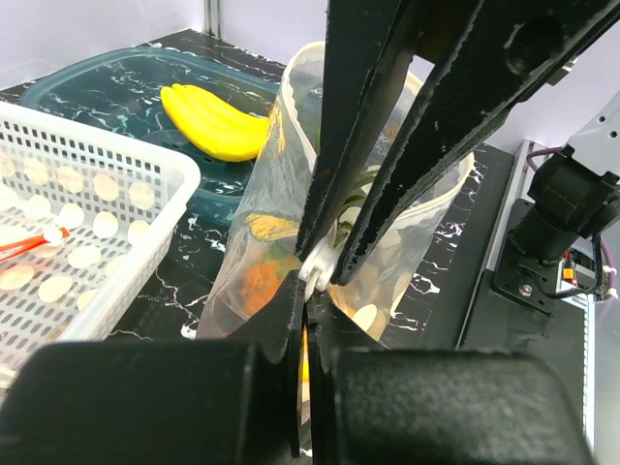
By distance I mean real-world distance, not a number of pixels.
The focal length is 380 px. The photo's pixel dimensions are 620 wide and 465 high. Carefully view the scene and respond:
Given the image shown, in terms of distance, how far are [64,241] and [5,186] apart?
0.345 ft

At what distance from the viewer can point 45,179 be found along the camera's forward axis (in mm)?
402

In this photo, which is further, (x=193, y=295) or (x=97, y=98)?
(x=97, y=98)

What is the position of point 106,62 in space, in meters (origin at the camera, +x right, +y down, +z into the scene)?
(-0.331, -0.280, 0.602)

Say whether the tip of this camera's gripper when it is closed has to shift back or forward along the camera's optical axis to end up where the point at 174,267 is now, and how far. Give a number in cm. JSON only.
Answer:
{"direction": "forward", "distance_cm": 25.2}

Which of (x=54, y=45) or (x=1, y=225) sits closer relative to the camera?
(x=1, y=225)

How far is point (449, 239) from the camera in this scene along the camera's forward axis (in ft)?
1.620

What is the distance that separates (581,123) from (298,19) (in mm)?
572

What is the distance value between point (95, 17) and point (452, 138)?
79.4 centimetres

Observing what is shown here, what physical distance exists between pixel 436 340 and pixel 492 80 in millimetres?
359

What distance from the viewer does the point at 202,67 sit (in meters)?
0.714

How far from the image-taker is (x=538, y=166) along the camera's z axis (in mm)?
649

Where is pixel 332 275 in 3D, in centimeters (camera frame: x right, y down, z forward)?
(0.7, 1.2, 11.8)

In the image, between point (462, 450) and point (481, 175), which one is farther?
point (481, 175)

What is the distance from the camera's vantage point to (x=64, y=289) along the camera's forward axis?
1.164ft

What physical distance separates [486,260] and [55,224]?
1.660 ft

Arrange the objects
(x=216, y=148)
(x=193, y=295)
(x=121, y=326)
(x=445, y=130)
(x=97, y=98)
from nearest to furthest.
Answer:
(x=445, y=130) < (x=121, y=326) < (x=193, y=295) < (x=216, y=148) < (x=97, y=98)

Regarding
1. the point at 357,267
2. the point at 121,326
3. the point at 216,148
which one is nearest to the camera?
the point at 357,267

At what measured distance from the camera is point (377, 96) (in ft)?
0.306

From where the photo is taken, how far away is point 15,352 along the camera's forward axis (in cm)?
31.2

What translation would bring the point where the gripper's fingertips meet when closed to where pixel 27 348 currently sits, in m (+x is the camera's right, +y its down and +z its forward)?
(-0.238, 0.076, 0.166)

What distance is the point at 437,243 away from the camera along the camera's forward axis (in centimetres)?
48.6

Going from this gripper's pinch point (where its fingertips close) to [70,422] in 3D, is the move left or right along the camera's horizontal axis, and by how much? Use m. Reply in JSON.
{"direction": "left", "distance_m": 0.018}

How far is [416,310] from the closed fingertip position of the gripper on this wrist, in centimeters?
29.1

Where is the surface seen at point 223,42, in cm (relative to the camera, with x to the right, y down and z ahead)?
(-19.3, -42.5, 82.2)

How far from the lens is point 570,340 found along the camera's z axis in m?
0.405

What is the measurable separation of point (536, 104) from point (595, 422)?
21.08 inches
